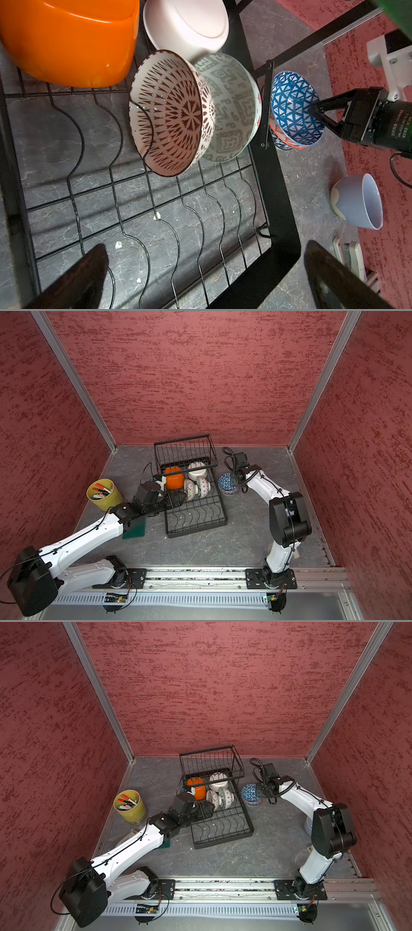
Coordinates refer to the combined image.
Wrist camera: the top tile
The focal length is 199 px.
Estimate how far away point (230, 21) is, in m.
0.306
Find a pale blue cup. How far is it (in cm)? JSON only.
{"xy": [360, 203], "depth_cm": 43.0}
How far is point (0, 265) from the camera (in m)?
0.160
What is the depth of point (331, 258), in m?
0.079
